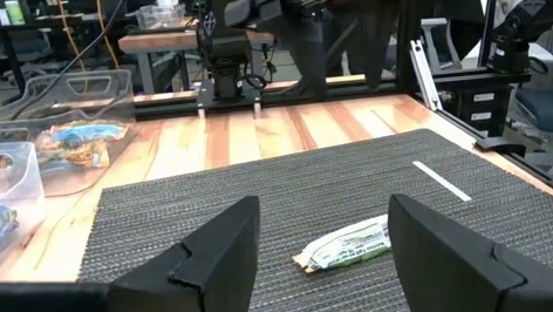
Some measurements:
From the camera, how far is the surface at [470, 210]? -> 39.6 centimeters
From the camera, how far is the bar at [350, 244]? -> 33.9 centimeters
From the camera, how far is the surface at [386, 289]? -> 30.7 centimeters
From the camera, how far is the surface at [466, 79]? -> 77.4 centimeters
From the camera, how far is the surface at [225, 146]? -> 59.8 centimeters
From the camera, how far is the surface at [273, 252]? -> 35.8 centimeters
